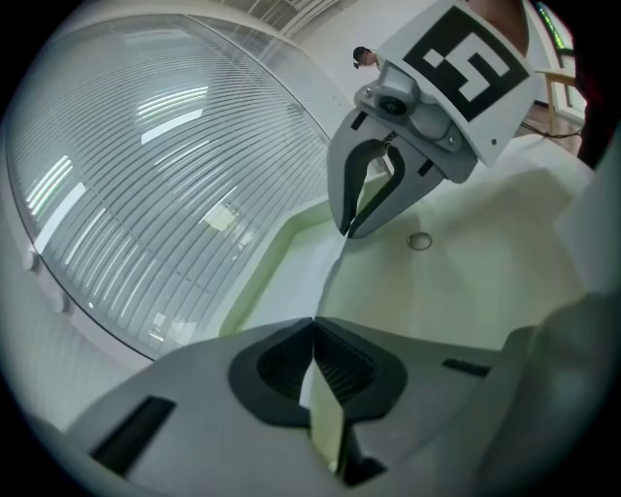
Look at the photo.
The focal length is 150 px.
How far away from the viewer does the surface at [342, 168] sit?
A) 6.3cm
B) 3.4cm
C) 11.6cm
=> C)
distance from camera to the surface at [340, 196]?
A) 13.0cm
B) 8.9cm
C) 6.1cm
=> A)
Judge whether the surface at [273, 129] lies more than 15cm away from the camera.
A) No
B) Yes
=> B)
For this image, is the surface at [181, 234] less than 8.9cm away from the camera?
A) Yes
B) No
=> B)
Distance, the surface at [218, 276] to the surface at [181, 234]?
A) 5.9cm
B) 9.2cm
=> B)
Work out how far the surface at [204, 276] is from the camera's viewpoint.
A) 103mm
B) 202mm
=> B)
